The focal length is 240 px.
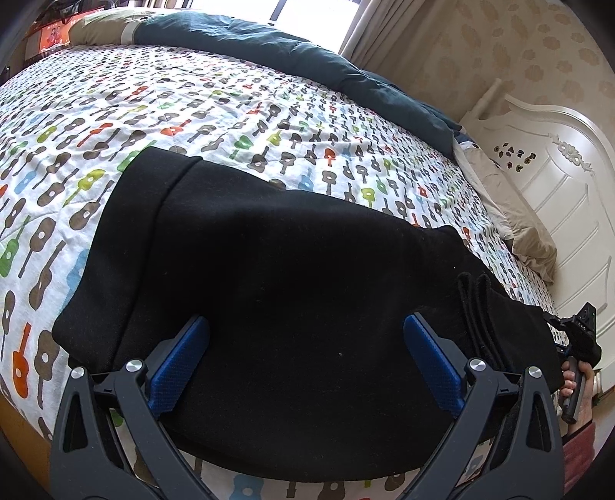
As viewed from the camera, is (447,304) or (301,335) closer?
(301,335)

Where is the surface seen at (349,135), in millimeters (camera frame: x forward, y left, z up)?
(380, -75, 201)

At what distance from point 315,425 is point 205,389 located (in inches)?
2.14

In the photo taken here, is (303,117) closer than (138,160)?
No

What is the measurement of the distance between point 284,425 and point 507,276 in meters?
0.483

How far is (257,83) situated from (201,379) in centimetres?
48.3

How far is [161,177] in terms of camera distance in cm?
10.8

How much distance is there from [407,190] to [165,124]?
1.090 feet

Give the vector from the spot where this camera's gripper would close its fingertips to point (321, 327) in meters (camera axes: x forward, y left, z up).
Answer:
(-0.010, -0.008, -0.007)

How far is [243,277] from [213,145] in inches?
6.07

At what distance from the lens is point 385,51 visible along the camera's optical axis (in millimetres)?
1045

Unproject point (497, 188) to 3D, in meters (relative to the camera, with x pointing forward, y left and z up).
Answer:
(0.519, -0.569, 0.179)

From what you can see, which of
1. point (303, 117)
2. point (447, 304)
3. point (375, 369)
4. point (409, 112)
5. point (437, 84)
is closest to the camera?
point (375, 369)

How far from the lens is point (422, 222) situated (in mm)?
282

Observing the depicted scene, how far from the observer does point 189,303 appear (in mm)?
101

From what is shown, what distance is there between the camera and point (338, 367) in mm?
111

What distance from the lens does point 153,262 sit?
0.313 ft

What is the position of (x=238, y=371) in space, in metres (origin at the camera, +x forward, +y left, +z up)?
(0.095, 0.032, -0.056)

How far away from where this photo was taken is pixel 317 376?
0.105 m

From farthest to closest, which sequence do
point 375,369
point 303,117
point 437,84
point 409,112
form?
1. point 437,84
2. point 409,112
3. point 303,117
4. point 375,369

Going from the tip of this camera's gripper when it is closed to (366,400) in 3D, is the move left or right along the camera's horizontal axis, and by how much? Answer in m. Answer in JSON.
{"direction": "right", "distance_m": 0.032}

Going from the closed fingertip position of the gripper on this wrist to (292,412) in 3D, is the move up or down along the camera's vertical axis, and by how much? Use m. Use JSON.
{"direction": "down", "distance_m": 0.042}

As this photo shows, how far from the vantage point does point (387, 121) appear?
605mm

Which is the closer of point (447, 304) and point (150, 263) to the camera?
point (150, 263)

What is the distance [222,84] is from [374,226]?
36.2 centimetres

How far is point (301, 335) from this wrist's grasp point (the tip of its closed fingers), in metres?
0.019

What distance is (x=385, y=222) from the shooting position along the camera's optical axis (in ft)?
0.562
